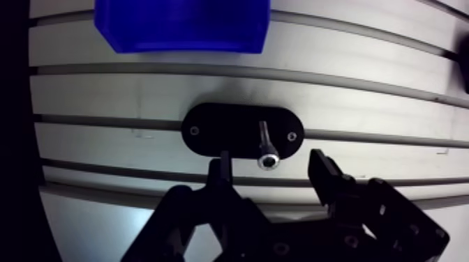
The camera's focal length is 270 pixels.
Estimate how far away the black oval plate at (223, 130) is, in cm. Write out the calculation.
Actual span: about 10.4 cm
Edges: (181, 128), (304, 135)
Span in pixels = sqrt((304 - 181)^2 + (135 - 128)^2) = 123 px
Distance from the camera = focal length * actual span / span in pixels = 270 * 10.4 / 123 = 22.8 cm
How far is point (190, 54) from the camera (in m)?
0.214
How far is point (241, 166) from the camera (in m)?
0.242
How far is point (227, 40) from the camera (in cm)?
17.2
